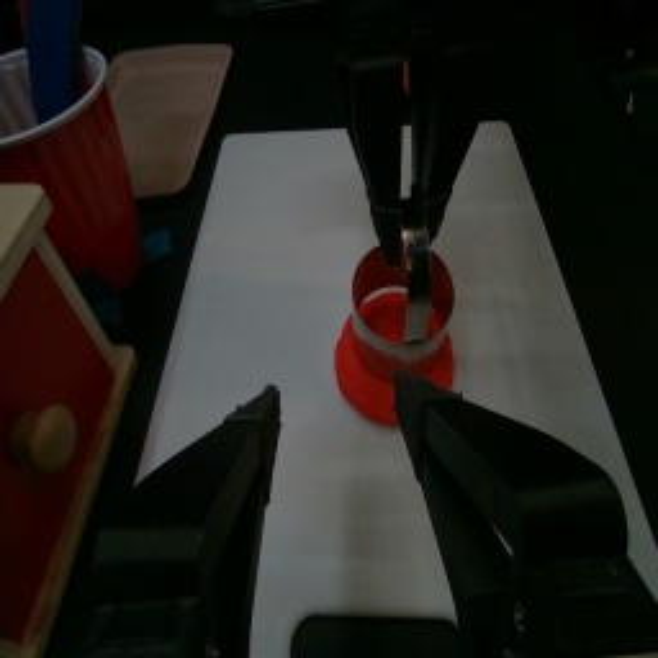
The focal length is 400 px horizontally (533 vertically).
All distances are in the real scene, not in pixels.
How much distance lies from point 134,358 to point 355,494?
15.9 cm

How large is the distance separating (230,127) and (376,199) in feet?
0.812

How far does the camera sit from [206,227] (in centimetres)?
32.4

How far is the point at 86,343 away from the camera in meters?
0.224

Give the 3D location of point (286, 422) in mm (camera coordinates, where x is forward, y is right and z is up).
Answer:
(235, -25, -41)

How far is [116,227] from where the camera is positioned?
26.9 cm

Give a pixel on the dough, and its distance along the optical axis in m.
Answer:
(368,394), 0.225 m

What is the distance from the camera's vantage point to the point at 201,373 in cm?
25.7

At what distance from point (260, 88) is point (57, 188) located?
25.0 cm

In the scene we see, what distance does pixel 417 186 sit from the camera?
203 mm

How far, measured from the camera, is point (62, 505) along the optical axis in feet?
0.673

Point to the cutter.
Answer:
(399, 320)

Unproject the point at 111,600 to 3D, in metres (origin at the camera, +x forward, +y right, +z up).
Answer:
(0.069, -0.038, -0.035)

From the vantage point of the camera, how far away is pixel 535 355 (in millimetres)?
242

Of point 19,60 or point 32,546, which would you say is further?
point 19,60

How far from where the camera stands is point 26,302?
18.0 centimetres

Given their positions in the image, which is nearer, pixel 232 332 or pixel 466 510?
pixel 466 510

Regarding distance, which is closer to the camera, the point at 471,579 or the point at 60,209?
the point at 471,579

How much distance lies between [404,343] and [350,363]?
40 mm
